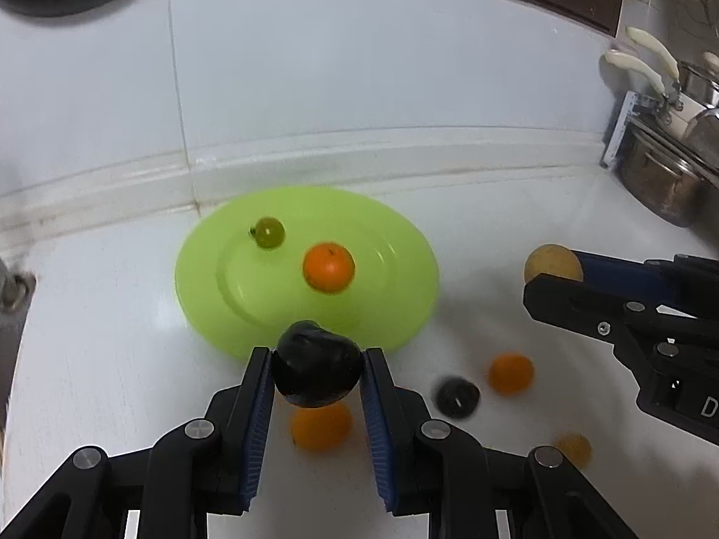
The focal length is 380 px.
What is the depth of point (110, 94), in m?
0.300
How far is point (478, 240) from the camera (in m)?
0.368
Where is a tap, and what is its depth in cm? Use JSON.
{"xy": [4, 290], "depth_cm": 28.0}
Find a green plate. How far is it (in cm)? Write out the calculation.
Location: (240, 292)
Opposite edges: (175, 278), (435, 262)
Span in the image = sqrt((435 - 175)^2 + (278 - 262)^2) = 260 px
True span: about 21.6 cm
Depth = focal length * true span / span in the image = 380 * 21.6 / 260 = 31.6 cm
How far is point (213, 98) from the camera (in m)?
0.340
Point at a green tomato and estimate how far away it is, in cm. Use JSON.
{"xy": [267, 231], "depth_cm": 32.8}
